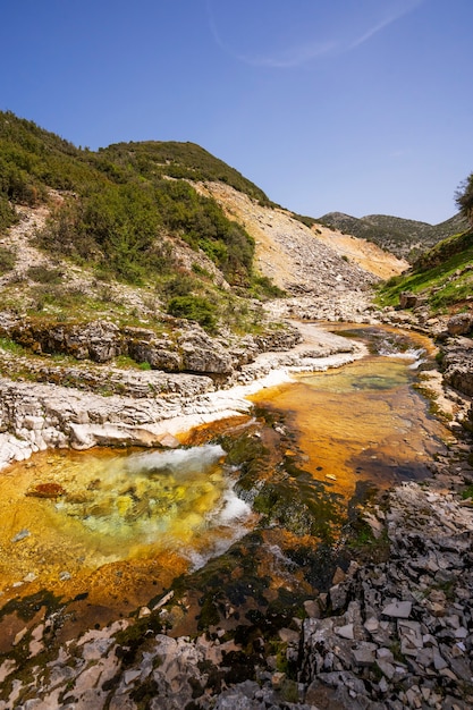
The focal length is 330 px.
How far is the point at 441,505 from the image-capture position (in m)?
7.88

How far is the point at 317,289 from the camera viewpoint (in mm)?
46906

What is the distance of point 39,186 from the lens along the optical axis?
25.1 metres

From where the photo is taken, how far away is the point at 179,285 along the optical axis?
22703 millimetres

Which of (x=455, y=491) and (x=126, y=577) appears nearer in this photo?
(x=126, y=577)

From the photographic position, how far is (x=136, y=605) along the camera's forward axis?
6152 mm

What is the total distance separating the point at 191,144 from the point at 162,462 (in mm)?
80250

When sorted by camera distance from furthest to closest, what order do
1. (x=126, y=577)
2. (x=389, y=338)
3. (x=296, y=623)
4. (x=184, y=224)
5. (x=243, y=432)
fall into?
(x=184, y=224), (x=389, y=338), (x=243, y=432), (x=126, y=577), (x=296, y=623)

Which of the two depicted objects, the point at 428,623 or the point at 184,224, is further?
the point at 184,224

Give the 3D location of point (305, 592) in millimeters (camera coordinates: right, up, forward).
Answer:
(1288, -4424, 6219)

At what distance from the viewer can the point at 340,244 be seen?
6650cm

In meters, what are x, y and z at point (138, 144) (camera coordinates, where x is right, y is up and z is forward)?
(-19.13, 41.26, 65.50)

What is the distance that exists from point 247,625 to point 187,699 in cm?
146

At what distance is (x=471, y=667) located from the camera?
392cm

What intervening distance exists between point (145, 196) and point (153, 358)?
848 inches

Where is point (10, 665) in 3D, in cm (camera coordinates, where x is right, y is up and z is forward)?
(-349, -480, 516)

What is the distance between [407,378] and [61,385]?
1722cm

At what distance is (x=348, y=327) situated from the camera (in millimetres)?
32469

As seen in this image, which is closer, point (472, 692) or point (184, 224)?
point (472, 692)

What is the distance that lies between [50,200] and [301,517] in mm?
27820

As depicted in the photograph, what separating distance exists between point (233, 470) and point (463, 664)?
23.0ft

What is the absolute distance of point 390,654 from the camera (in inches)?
165

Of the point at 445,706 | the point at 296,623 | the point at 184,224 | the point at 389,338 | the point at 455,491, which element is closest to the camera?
the point at 445,706
